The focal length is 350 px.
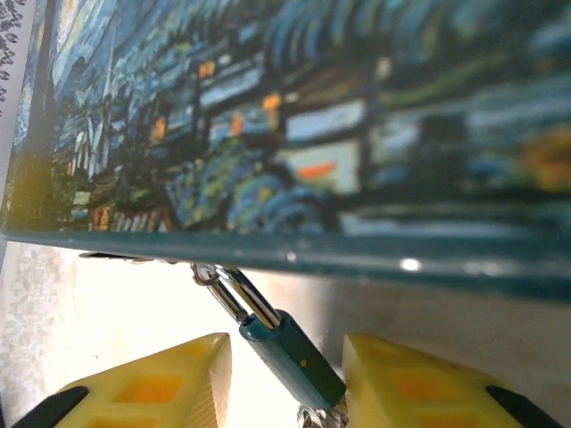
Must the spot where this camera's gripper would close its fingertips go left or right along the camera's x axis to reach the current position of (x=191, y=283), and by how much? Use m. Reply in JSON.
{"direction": "left", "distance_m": 0.046}

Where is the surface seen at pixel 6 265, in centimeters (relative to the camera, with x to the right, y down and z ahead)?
(-41.9, 7.1, 52.1)

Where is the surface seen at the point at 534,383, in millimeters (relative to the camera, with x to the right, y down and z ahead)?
(52, 35, 73)

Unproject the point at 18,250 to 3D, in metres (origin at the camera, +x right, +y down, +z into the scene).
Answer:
(-0.368, 0.044, 0.478)

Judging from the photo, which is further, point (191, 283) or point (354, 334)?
point (191, 283)

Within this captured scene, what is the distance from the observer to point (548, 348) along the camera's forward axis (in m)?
0.07

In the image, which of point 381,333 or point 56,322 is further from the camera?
point 56,322

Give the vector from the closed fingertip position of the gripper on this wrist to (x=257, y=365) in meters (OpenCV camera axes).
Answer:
(-0.011, 0.019, 0.036)

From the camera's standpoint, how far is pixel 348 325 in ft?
0.35

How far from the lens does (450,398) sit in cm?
6.2

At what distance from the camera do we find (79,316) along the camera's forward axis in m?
0.27

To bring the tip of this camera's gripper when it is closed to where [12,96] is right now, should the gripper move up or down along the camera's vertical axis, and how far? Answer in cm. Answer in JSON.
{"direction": "up", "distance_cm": 22.9}

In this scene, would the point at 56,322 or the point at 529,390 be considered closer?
the point at 529,390

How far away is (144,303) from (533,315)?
7.21 inches

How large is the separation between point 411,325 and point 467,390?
3.0cm

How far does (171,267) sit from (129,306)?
2.06 inches

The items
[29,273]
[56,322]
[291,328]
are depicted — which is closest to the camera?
[291,328]

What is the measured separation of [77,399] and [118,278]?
18.2 cm

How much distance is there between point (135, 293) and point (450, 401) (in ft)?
0.62

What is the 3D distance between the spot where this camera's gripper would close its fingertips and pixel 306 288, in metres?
0.03

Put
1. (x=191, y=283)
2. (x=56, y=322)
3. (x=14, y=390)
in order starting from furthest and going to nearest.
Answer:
1. (x=14, y=390)
2. (x=56, y=322)
3. (x=191, y=283)

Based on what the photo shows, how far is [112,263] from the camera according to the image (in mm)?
238

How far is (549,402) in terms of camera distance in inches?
2.79

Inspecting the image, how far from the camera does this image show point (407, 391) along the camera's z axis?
0.07 meters

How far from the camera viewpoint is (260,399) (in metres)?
0.13

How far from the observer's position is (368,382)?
0.07 metres

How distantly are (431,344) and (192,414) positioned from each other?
2.36 inches
